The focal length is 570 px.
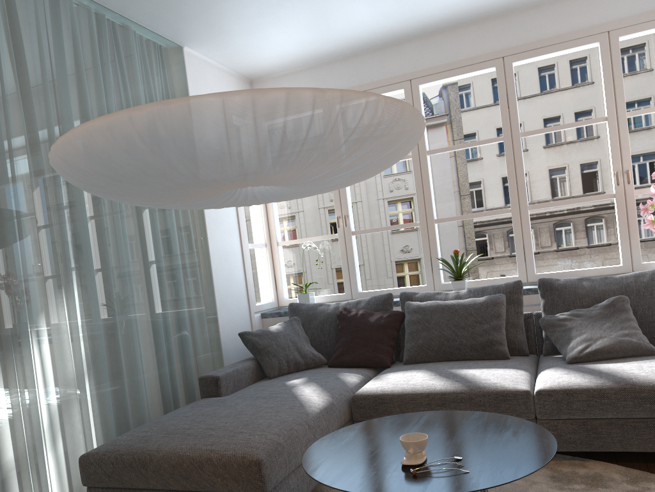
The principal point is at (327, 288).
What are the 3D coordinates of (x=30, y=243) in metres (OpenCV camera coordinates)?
(-1.41, -0.22, 2.69)

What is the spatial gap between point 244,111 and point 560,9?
10.8ft

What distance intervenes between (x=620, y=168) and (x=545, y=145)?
182 feet

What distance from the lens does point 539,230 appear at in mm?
55317

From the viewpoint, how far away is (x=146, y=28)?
3.65m

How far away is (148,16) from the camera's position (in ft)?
11.5

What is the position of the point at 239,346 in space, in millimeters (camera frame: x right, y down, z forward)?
(-670, 443, 4309)

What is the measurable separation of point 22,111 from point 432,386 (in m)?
2.46

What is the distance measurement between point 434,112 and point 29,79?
59.7 metres

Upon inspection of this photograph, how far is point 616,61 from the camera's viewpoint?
3.84m

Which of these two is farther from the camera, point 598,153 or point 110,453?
point 598,153

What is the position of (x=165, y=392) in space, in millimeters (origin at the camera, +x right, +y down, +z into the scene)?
(-993, 637, 3477)

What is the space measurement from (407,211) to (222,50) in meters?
58.0

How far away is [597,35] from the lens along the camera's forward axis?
12.7 feet

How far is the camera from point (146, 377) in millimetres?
3328

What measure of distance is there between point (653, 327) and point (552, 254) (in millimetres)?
55348

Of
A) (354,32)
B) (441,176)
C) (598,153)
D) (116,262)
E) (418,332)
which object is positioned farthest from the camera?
(441,176)

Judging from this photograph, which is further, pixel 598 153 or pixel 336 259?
pixel 336 259

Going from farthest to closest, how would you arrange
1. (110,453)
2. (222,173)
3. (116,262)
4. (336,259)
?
(336,259) > (116,262) > (110,453) > (222,173)

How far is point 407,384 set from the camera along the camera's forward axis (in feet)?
10.2

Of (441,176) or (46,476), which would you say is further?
(441,176)

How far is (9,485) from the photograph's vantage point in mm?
2469

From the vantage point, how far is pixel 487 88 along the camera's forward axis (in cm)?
5660
